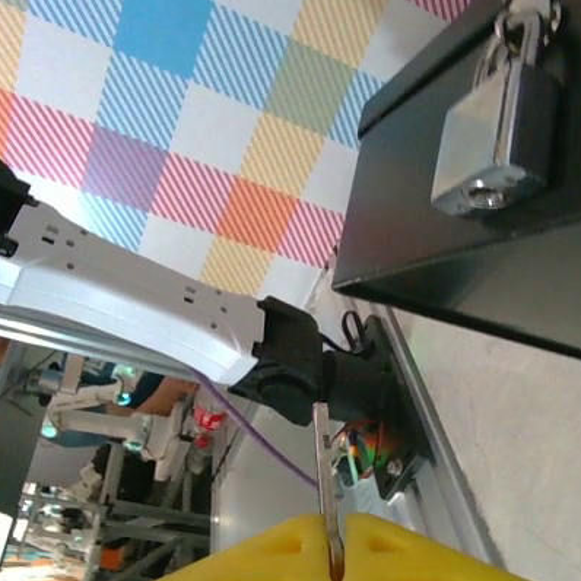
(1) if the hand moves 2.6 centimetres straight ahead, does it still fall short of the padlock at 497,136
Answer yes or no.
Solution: yes
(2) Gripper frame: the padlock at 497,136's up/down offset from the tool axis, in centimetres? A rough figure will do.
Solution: up 6 centimetres
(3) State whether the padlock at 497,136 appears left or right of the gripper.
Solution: right
